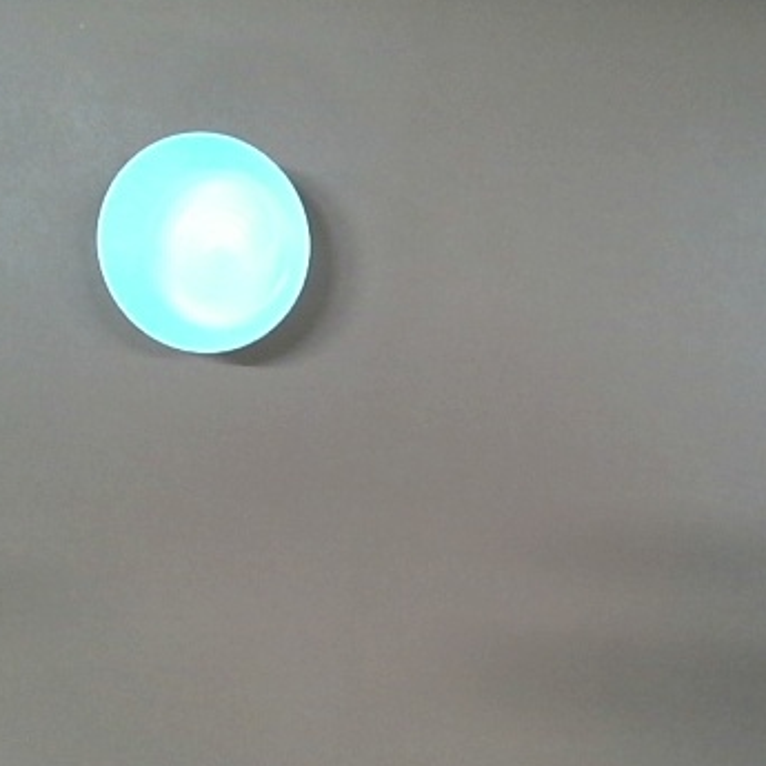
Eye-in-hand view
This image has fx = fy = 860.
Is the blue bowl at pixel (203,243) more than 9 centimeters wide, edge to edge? Yes
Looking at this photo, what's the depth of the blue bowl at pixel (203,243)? Approximately 51.9 centimeters
